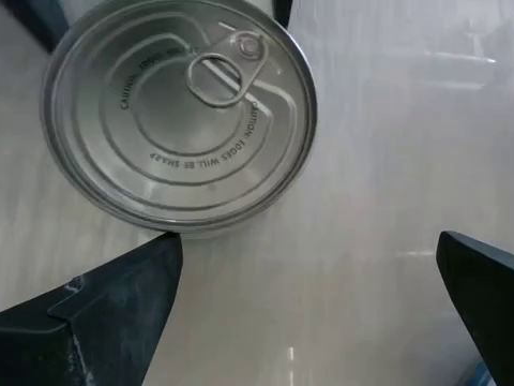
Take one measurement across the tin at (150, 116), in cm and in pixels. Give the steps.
True size ≈ 8.5 cm
Endpoints: (42, 116), (316, 116)
Size in the image = 316 − 42 = 274 px
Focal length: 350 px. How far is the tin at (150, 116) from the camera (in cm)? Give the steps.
Depth = focal length × true size ÷ size in the image = 350 × 8.5 ÷ 274 = 10.9 cm
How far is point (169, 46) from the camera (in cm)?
11.7
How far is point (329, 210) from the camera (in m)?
0.147
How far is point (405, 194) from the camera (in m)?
0.156
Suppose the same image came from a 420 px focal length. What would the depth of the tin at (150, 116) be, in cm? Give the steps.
Depth = focal length × true size ÷ size in the image = 420 × 8.5 ÷ 274 = 13.0 cm
